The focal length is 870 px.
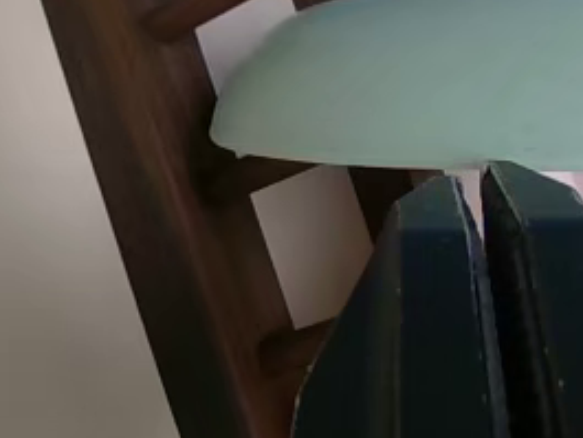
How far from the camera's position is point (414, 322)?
6.7 cm

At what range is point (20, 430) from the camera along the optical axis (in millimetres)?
135

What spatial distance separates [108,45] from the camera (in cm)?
16.1

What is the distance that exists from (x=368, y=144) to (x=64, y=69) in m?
0.068

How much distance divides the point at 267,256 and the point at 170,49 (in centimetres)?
4.5

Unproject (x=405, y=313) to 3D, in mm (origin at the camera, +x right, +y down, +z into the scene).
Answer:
(9, 7, 68)

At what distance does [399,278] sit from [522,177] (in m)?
0.024

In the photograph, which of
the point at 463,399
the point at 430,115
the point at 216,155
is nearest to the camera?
the point at 463,399

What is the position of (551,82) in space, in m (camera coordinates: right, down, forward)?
(0.033, -0.017, 0.107)

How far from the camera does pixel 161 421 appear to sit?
15.8 cm

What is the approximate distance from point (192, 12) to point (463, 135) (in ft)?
0.237

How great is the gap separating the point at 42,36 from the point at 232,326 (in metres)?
0.063

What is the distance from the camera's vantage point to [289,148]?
0.136 metres

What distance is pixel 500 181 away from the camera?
87 mm

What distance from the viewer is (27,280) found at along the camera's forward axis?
14.3 centimetres

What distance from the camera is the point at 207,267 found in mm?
160

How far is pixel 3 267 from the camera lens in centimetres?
14.0

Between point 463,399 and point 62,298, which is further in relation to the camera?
point 62,298

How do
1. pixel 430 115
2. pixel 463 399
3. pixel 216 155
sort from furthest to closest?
pixel 216 155 > pixel 430 115 > pixel 463 399

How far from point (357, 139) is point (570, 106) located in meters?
0.031

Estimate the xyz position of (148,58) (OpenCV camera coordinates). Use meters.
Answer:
(-0.026, -0.030, 0.165)

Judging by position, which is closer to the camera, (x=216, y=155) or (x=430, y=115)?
(x=430, y=115)
